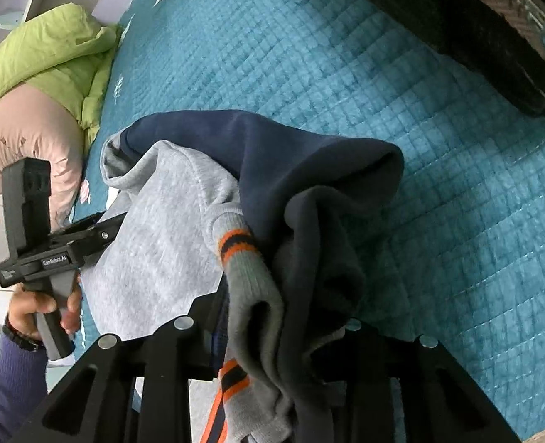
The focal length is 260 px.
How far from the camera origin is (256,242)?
78mm

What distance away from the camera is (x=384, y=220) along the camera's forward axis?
0.350 ft

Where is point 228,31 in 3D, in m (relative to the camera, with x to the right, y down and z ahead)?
(-0.039, -0.172, 0.182)

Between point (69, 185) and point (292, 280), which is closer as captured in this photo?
point (292, 280)

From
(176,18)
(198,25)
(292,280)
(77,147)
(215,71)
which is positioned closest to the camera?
(292,280)

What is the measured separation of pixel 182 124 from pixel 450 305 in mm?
173

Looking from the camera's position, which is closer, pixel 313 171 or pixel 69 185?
pixel 313 171

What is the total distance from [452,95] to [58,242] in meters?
0.279

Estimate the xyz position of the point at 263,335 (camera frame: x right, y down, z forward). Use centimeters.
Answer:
(-0.2, 3.1, 6.6)

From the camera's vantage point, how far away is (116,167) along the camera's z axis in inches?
7.05

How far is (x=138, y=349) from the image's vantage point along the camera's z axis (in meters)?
0.068

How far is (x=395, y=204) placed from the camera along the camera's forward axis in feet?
0.340

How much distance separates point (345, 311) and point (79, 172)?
2.291ft

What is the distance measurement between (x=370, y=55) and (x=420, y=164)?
0.065m

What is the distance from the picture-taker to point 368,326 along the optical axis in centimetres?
7.8

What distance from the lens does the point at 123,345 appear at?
0.064 m

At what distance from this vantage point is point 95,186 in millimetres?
422

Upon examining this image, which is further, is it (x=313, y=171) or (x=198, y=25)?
(x=198, y=25)

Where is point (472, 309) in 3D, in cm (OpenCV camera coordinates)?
(8.4, 3.8, 7.9)

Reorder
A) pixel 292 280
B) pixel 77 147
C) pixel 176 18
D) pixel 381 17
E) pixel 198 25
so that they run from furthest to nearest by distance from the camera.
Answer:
pixel 77 147
pixel 176 18
pixel 198 25
pixel 381 17
pixel 292 280

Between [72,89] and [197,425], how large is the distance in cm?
69.1

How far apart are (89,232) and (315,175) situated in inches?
7.53

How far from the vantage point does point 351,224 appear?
11.7 cm
